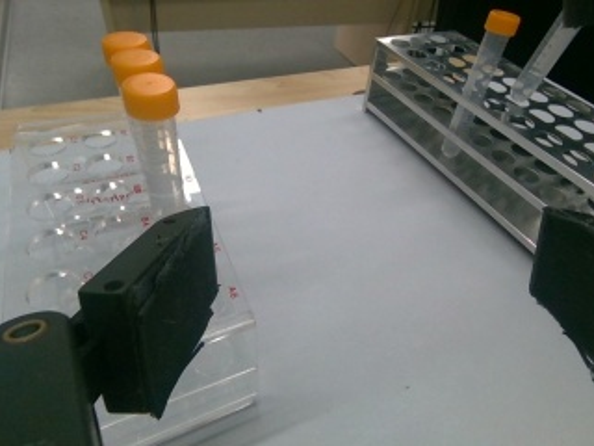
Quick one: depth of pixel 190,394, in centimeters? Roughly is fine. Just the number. 17
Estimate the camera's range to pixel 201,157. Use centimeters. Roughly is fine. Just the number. 33
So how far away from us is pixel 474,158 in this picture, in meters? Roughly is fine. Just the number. 0.32
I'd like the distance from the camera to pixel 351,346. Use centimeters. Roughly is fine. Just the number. 22
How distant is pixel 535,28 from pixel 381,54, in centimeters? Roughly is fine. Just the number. 104
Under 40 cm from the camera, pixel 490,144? Yes
